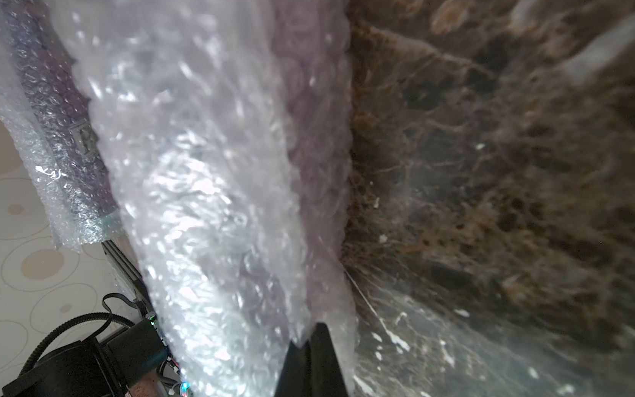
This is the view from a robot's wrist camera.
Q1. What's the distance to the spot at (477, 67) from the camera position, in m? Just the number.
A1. 0.067

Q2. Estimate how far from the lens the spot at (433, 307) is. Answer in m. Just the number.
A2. 0.097

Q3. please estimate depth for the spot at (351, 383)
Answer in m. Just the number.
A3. 0.118

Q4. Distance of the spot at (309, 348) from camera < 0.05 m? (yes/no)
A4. no

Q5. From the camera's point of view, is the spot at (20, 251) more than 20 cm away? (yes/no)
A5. yes

